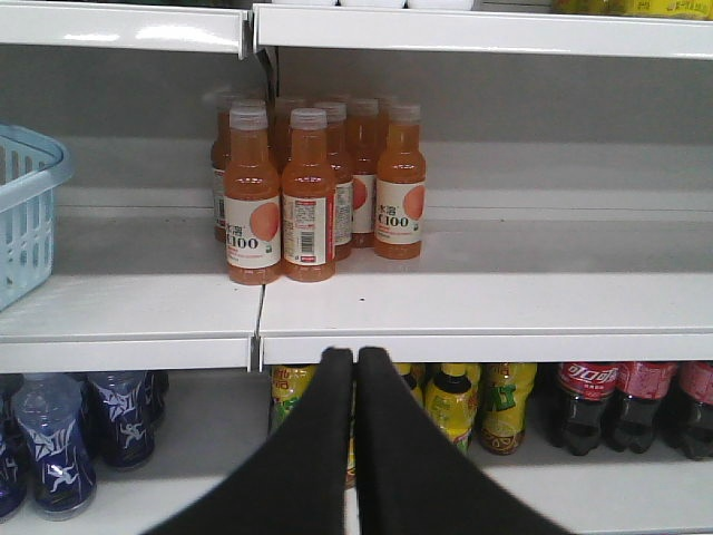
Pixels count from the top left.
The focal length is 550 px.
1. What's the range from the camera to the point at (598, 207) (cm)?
about 89.2 cm
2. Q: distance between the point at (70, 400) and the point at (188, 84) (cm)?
about 43.8 cm
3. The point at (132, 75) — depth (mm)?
about 764 mm
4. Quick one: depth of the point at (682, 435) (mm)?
about 812 mm
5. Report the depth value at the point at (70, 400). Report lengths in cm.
about 65.0 cm
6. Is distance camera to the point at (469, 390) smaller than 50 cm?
no
